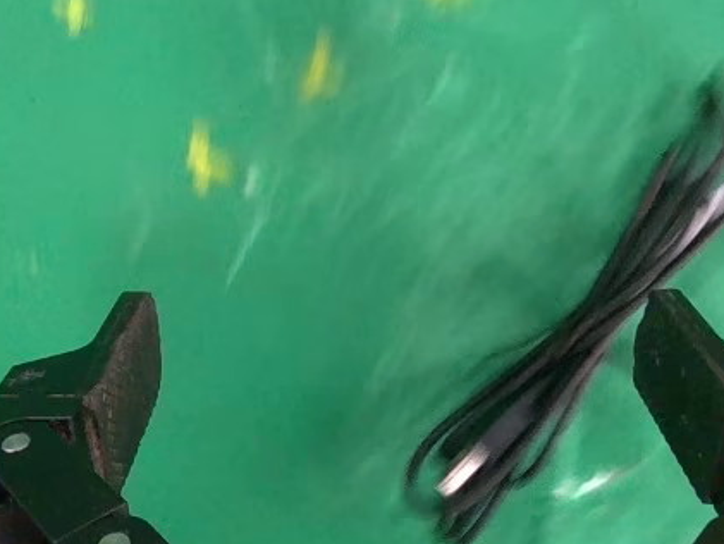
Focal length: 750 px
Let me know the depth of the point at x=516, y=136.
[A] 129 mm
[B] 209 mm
[B] 209 mm

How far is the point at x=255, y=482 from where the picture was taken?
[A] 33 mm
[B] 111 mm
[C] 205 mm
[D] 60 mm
[C] 205 mm

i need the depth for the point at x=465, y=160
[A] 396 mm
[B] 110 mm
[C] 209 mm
[C] 209 mm

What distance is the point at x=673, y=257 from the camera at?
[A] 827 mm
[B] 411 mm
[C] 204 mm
[C] 204 mm

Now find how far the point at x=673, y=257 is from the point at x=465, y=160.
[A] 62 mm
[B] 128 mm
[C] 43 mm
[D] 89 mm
[A] 62 mm

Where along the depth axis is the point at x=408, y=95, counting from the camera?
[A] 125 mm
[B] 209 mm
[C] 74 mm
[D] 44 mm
[B] 209 mm

